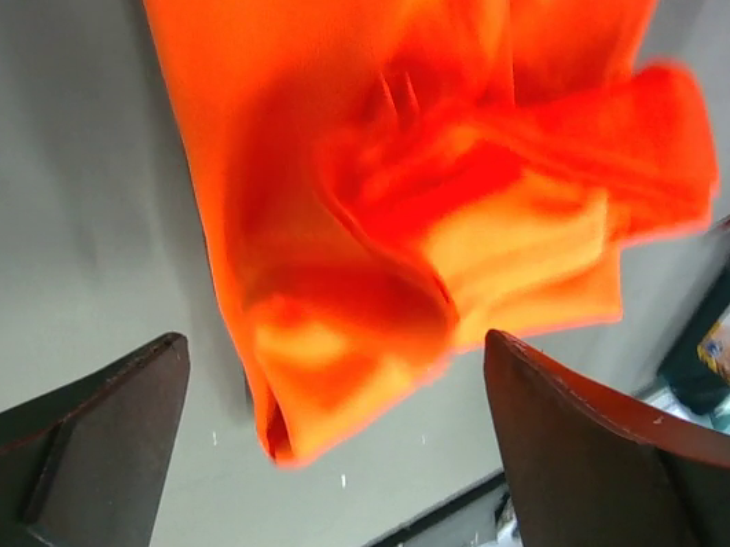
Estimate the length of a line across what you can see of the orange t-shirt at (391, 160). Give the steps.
Actual span: about 16.6 cm
Edge pixels: (199, 209), (696, 83)
Apparent span = sqrt((696 - 199)^2 + (209 - 83)^2) = 513 px
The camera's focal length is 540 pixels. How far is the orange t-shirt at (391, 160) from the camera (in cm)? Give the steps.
Depth = focal length * actual span / apparent span = 540 * 16.6 / 513 = 17.5 cm
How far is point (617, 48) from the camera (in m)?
0.205
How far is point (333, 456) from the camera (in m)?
0.308
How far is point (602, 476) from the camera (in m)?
0.082
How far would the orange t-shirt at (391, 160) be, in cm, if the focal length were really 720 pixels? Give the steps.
Depth = focal length * actual span / apparent span = 720 * 16.6 / 513 = 23.3 cm
